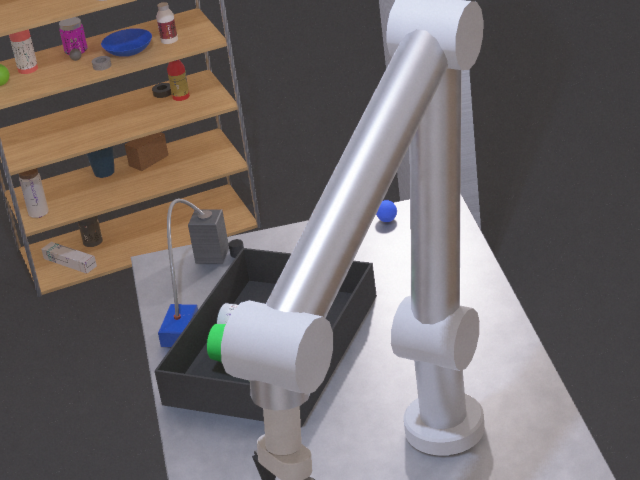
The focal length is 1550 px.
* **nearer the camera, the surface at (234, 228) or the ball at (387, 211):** the ball at (387, 211)
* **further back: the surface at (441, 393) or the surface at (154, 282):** the surface at (154, 282)
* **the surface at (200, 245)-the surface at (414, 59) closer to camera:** the surface at (414, 59)
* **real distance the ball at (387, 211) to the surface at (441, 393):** 2.2 ft
